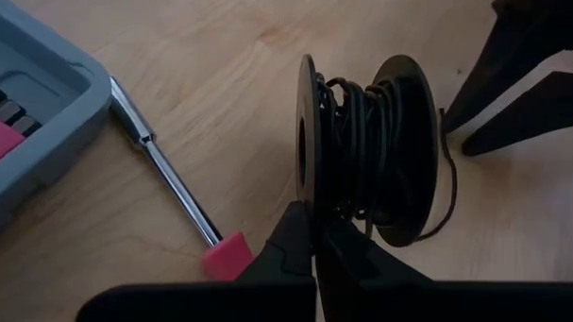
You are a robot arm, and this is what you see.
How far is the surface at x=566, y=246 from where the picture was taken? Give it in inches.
I'd estimate 7.5 in.

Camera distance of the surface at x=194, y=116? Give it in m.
Around 0.143 m.

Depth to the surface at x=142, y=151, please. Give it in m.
About 0.128 m from the camera.

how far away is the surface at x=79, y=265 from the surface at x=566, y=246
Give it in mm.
roughly 266 mm

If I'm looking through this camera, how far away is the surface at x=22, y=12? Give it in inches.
4.2 in.

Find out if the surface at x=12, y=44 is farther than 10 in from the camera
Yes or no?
No

